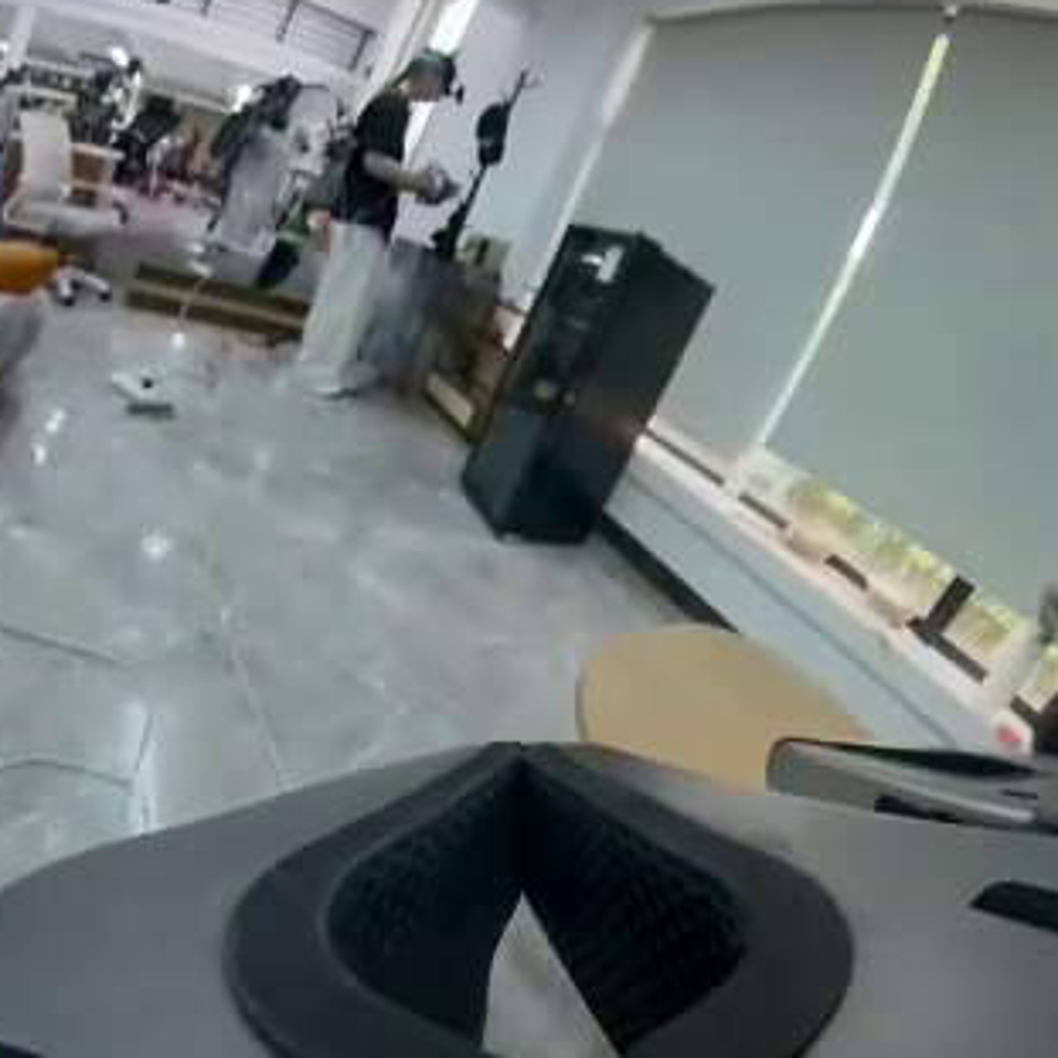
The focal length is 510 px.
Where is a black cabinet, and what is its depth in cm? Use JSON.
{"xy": [580, 386], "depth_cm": 150.7}
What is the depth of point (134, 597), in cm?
85.6
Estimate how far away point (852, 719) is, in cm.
61.6
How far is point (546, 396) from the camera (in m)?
1.594
